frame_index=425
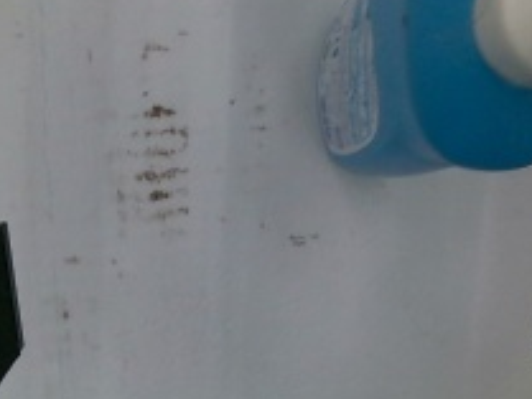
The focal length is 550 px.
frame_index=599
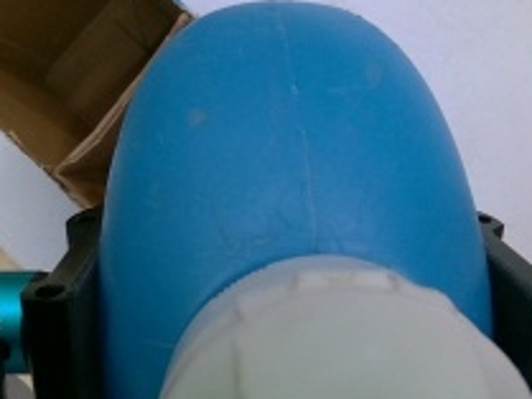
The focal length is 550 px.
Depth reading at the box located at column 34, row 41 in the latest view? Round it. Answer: 35 centimeters
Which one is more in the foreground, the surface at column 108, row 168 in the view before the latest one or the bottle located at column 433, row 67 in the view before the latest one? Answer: the bottle located at column 433, row 67 in the view before the latest one
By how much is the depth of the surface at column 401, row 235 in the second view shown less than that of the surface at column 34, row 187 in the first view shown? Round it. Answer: 22 centimeters
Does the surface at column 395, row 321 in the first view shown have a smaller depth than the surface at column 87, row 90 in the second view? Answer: yes
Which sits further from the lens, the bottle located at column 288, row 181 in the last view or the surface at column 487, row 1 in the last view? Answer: the surface at column 487, row 1 in the last view
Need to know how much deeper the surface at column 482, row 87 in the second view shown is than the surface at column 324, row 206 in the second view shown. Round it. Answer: 33 centimeters
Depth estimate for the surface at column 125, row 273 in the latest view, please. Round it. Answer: 8 centimeters
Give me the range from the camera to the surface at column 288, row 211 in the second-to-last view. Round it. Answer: 31 centimeters
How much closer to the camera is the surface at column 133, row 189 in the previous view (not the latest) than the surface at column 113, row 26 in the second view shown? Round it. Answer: 10 centimeters
